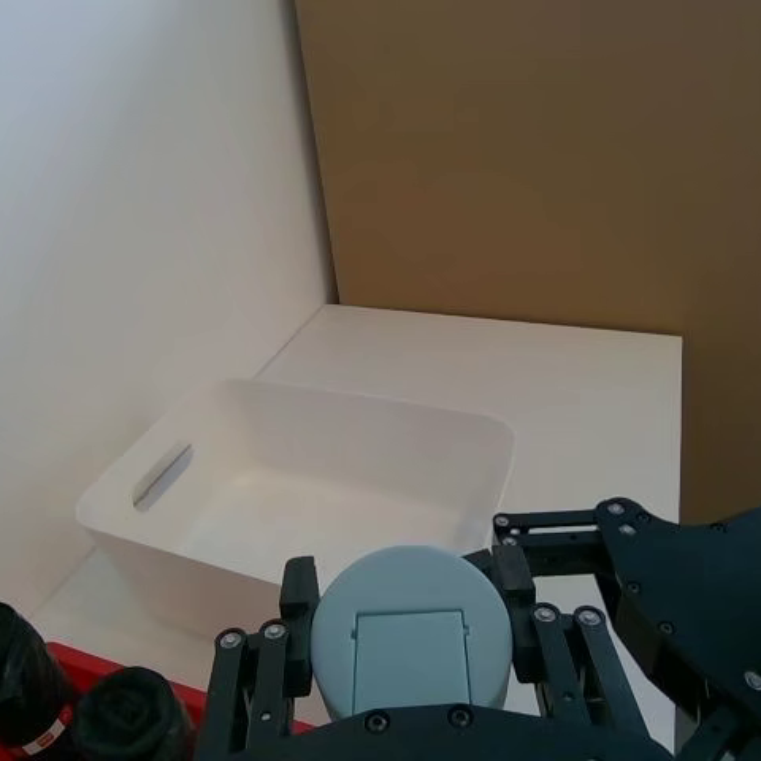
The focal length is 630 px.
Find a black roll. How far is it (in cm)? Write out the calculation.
Location: (129, 720)
Edge pixels: (76, 714), (187, 714)
Span in the image = 187 − 76 = 111 px
Real span ≈ 4.7 cm
Distance from the camera = focal length × real span / span in the image = 630 × 4.7 / 111 = 26.7 cm
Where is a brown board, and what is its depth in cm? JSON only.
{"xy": [665, 167], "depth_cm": 69.5}
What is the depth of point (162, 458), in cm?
53.7
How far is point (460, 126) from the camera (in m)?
0.753
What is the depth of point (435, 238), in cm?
84.6
